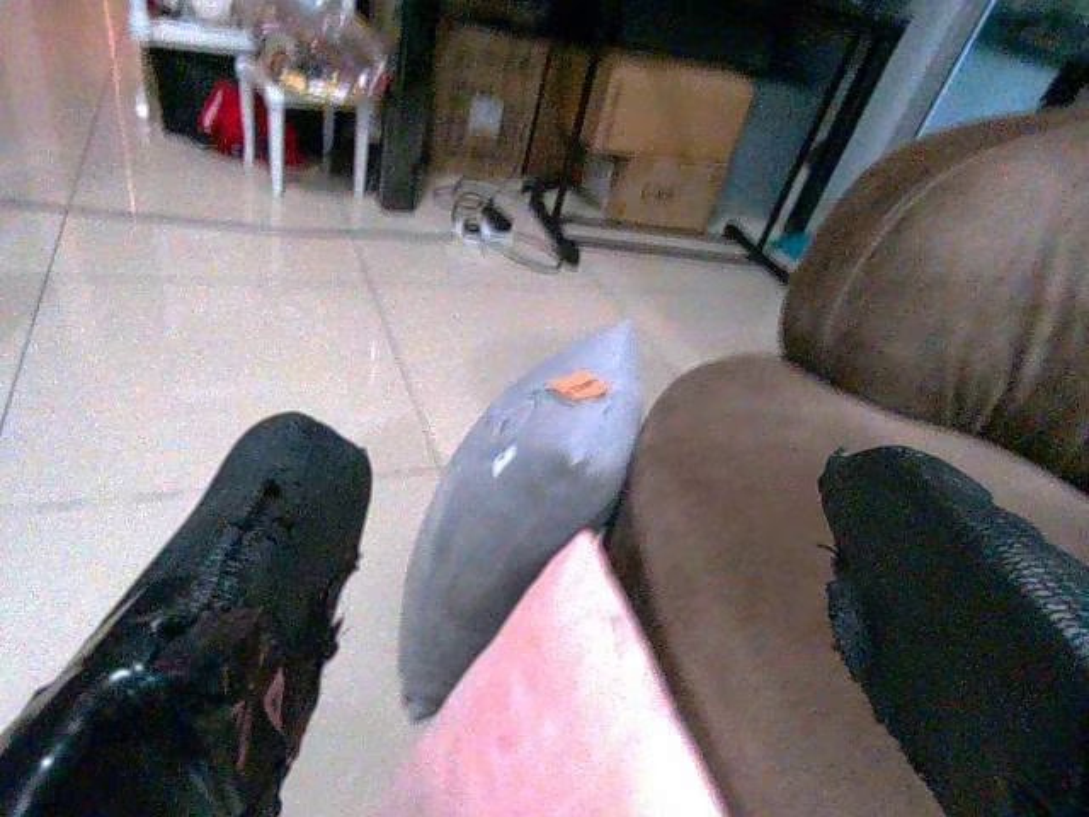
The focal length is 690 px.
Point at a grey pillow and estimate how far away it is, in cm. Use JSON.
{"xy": [511, 487], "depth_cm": 57.0}
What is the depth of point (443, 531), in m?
0.650
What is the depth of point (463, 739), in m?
0.454
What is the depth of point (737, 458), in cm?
54.9
